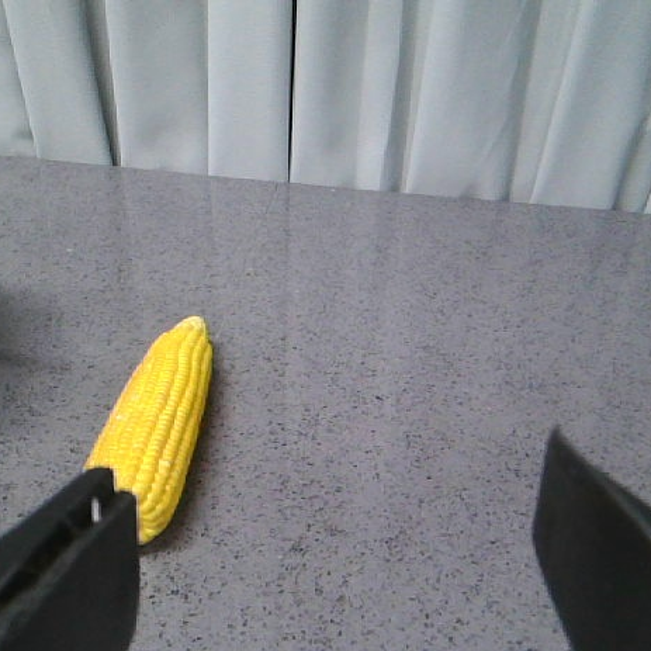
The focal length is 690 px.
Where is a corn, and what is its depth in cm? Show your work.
Pixel: (158, 422)
Opposite edges: (114, 405), (197, 443)
Span in pixels = √((197 - 114)² + (443 - 405)²) = 91 px
Physical span ≈ 5.0 cm
Depth = focal length · physical span / span in pixels = 690 · 5.0 / 91 = 37.9 cm
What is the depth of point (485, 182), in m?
0.758
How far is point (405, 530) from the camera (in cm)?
37.6
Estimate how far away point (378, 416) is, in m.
0.454
